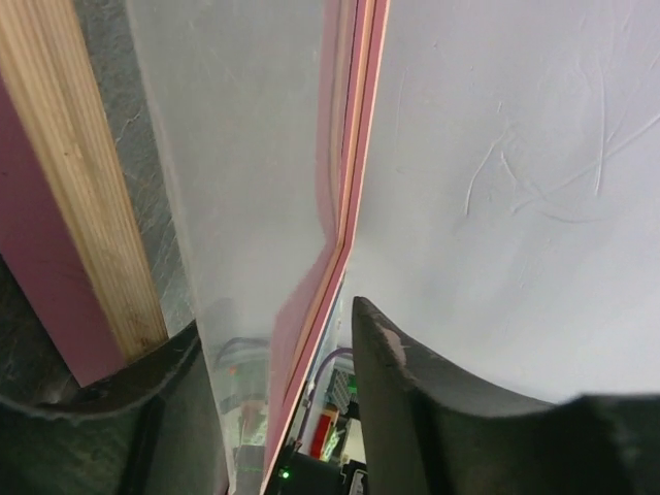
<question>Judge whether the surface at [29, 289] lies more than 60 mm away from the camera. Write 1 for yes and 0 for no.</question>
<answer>1</answer>
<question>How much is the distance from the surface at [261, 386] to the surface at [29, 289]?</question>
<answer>about 239 mm</answer>
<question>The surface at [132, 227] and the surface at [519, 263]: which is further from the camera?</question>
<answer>the surface at [519, 263]</answer>
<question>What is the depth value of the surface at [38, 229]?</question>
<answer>about 71 mm</answer>
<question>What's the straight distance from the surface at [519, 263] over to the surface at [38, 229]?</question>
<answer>about 572 mm</answer>
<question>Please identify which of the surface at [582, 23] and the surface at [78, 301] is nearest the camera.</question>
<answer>the surface at [78, 301]</answer>
